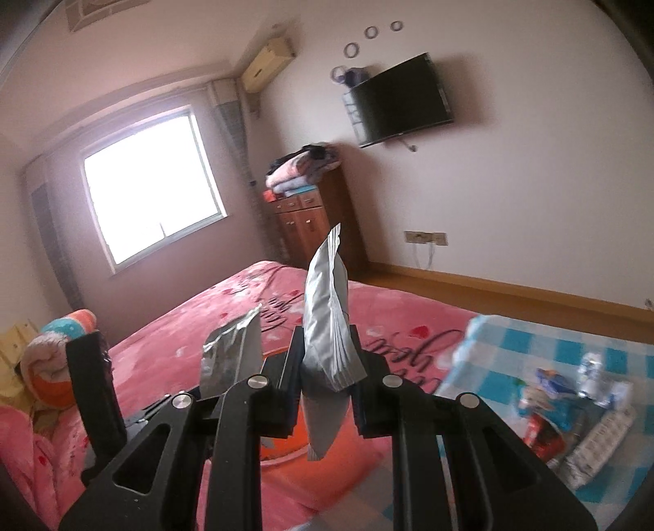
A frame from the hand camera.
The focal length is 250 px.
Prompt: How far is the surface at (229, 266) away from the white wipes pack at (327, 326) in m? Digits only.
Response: 2.68

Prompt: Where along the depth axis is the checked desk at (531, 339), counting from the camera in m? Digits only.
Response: 0.33

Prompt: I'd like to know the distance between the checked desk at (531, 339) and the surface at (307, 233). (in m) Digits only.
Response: 2.02

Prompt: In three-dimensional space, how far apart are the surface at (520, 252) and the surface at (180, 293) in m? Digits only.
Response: 2.88

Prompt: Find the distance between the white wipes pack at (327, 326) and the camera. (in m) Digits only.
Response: 0.10

